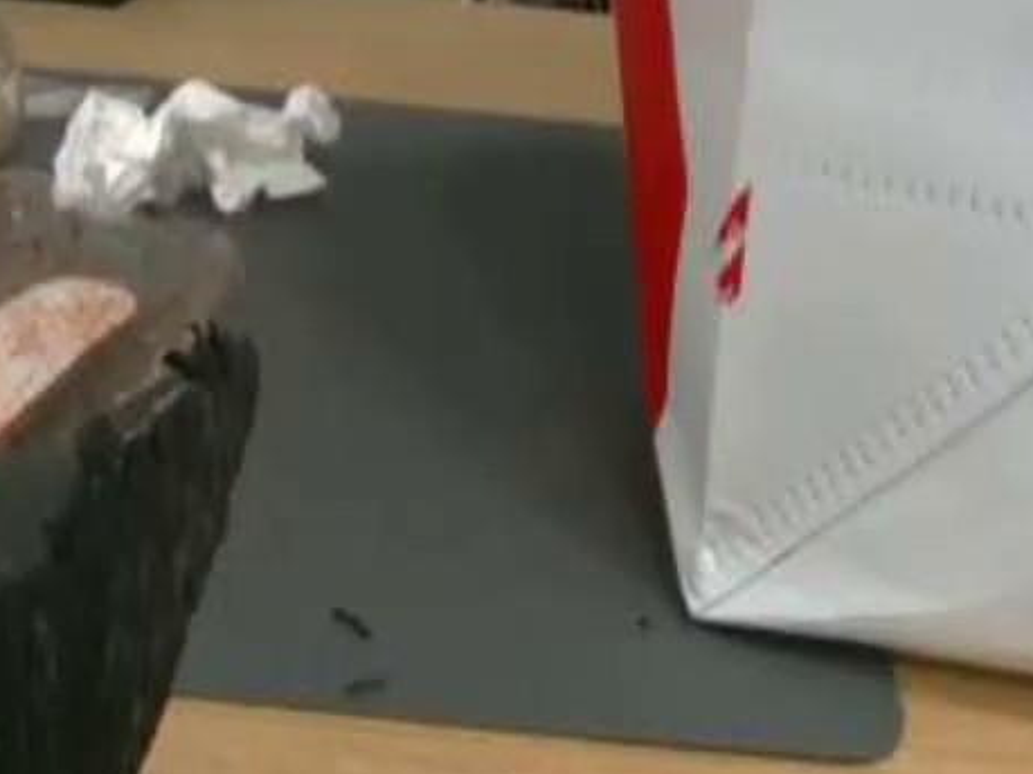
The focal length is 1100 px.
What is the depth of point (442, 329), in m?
0.41
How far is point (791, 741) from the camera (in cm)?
27.0
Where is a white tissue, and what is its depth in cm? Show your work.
Pixel: (124, 156)
Edge pixels: (56, 152), (328, 141)
Size in the image = √((328 - 56)² + (152 - 141)²) = 272 px
Physical size ≈ 12.2 cm
Depth = focal length × physical size / size in the image = 1100 × 12.2 / 272 = 49.3 cm
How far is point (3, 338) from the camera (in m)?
0.35
